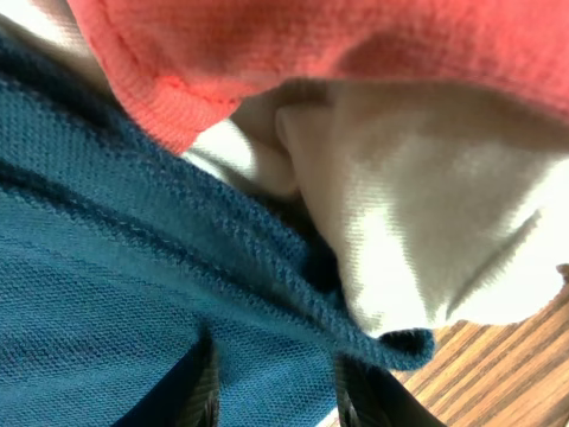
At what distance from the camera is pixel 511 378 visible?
0.115 metres

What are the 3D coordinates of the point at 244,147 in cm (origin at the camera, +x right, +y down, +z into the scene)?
(-0.7, -1.1, 6.6)

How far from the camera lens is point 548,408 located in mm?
124

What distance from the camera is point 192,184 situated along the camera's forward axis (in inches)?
2.63

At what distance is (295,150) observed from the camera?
2.48 inches

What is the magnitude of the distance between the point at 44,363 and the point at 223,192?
0.208ft

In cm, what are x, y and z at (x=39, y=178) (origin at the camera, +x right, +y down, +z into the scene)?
(-4.3, -0.6, 6.7)

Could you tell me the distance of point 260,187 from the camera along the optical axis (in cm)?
7.1

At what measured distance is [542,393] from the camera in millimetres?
120

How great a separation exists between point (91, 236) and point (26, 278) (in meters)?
0.022

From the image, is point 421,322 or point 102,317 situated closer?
point 421,322

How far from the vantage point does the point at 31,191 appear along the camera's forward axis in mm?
66

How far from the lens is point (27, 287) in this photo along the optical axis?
0.080 metres

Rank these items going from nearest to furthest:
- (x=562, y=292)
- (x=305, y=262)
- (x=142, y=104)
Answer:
1. (x=142, y=104)
2. (x=305, y=262)
3. (x=562, y=292)

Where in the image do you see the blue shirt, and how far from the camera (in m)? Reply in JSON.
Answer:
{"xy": [39, 295], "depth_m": 0.081}

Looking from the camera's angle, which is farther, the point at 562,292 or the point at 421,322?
the point at 562,292

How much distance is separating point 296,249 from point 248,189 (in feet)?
0.049
